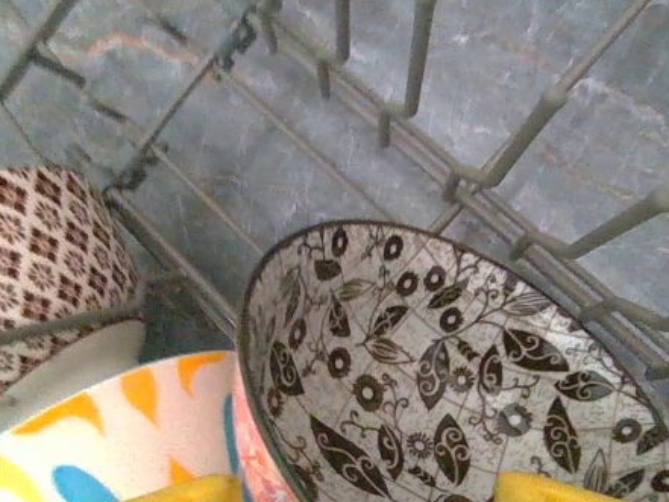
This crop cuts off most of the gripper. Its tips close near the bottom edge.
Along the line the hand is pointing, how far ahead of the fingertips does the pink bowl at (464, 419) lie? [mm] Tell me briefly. Roughly 79 mm ahead of the tips.
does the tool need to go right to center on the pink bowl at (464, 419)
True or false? True.
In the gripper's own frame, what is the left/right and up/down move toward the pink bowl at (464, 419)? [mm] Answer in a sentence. Move 31 mm right and 49 mm down.
